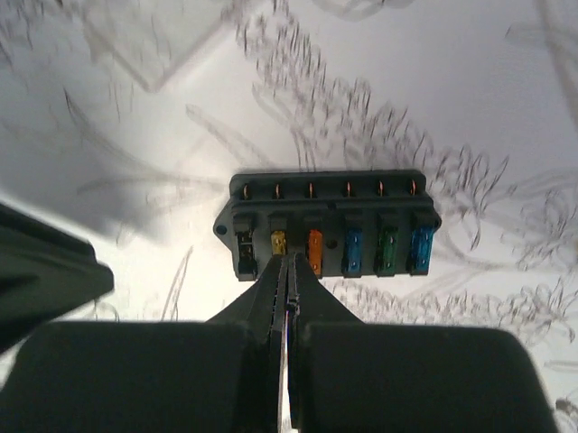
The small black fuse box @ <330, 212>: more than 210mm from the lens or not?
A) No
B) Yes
A
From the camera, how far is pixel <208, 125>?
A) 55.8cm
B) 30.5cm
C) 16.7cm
C
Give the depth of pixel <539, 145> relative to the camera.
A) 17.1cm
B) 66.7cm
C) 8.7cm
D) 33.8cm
A
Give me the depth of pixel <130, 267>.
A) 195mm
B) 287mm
A
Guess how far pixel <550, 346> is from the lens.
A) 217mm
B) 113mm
A
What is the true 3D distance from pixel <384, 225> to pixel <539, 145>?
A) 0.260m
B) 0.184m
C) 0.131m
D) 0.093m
D
